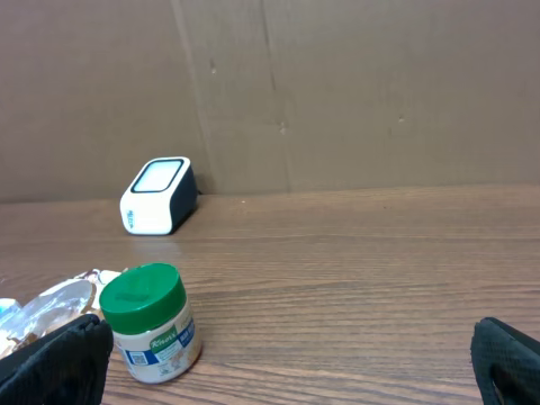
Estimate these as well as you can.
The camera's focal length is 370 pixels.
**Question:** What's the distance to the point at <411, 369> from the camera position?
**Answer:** 0.288 meters.

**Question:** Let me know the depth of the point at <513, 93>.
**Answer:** 0.497 meters.

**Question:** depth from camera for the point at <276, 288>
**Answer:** 0.417 meters.

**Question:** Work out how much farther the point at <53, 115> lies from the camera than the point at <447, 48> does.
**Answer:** 0.256 meters.

